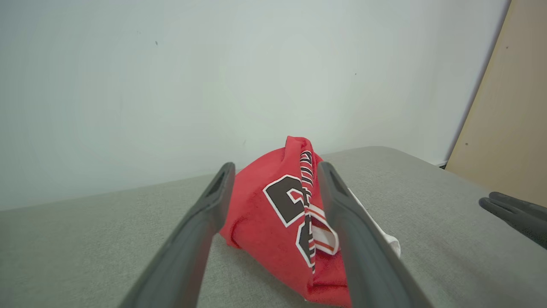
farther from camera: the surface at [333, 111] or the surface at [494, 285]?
The surface at [333, 111]

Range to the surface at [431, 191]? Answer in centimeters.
Roughly 40.6 cm

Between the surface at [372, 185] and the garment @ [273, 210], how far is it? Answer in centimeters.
Roughly 28.8 cm

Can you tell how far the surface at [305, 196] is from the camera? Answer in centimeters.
Roughly 21.0 cm

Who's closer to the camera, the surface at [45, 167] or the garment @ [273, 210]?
The garment @ [273, 210]

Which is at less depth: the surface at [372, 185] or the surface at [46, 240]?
The surface at [46, 240]

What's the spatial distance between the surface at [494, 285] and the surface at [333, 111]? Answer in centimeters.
Roughly 52.6 cm

